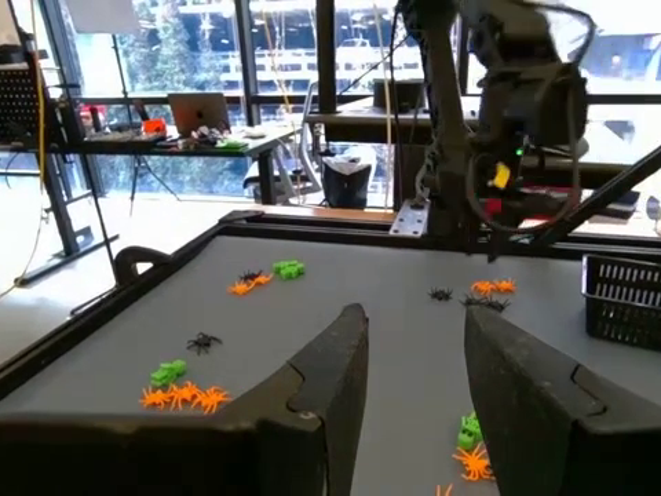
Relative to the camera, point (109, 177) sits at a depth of 11.6 feet.
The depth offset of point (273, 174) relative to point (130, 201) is -3.9 feet.
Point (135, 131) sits 7.2 feet from the camera.
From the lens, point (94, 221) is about 10.0 feet away.
